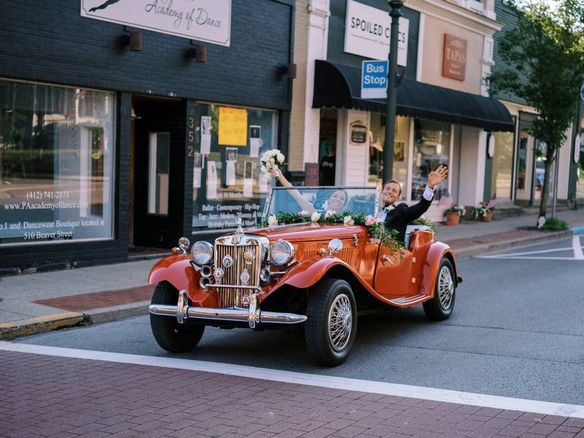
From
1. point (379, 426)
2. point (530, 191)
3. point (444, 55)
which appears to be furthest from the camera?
point (530, 191)

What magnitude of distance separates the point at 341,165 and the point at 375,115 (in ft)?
5.89

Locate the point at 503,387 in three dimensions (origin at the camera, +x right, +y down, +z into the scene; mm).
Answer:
(1654, 1319, 5660)

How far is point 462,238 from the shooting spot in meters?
16.6

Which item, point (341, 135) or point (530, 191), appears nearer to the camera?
point (341, 135)

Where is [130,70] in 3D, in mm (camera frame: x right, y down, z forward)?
(-2639, -2432, 11814)

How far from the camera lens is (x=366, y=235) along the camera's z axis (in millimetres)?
7279

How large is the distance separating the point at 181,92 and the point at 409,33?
799cm

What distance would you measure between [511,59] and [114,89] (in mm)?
11925

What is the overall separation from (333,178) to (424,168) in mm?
4005

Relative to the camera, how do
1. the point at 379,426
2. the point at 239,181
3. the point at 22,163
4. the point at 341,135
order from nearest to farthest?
the point at 379,426, the point at 22,163, the point at 239,181, the point at 341,135

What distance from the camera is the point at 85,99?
37.8 ft

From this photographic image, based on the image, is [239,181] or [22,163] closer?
[22,163]

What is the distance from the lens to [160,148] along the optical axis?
13.6 meters

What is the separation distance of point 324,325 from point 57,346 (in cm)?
283

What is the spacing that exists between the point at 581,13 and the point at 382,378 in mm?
15025

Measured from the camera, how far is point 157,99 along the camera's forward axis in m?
13.0

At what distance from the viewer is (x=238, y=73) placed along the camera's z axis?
13.7 m

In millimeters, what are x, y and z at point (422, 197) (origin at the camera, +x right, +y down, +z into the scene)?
(1345, -222, 7445)

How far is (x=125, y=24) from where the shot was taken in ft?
38.2

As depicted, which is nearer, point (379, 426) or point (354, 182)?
point (379, 426)

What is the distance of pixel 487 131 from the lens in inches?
828

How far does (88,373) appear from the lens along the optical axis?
612 cm
